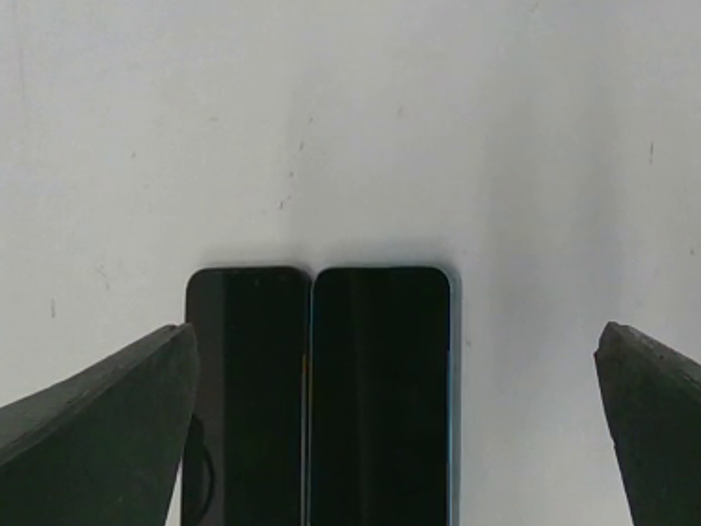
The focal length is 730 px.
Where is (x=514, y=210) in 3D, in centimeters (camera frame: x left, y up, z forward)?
(-7.5, 2.4, 32.8)

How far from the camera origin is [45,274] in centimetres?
43.3

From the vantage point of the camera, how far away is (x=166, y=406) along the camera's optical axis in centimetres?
13.5

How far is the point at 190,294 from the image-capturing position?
15.11 inches

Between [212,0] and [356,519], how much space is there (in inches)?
11.20

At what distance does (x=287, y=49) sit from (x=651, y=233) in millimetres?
207

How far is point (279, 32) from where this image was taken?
0.388 metres

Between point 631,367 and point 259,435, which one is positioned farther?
point 259,435

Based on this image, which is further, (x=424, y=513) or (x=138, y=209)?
(x=138, y=209)

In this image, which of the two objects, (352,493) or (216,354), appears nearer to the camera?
(352,493)

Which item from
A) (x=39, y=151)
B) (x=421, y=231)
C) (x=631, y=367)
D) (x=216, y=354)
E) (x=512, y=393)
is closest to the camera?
(x=631, y=367)

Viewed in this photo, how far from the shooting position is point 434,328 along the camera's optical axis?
327 mm

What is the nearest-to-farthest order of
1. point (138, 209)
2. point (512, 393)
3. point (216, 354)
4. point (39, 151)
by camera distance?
1. point (512, 393)
2. point (216, 354)
3. point (138, 209)
4. point (39, 151)

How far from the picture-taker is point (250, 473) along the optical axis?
0.359m

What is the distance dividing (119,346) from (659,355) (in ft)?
1.119

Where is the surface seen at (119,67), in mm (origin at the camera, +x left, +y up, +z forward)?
(133, 113, 429)

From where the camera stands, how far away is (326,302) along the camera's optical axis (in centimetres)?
35.1

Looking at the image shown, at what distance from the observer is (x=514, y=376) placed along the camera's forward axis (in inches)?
12.59

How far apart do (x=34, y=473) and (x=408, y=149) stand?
0.283 m

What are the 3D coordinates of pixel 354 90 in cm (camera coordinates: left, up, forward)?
(-0.2, 8.7, 36.7)

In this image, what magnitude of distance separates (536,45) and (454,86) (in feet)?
0.139

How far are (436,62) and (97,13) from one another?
217mm

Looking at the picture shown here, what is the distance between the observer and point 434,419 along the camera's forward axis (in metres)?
0.324
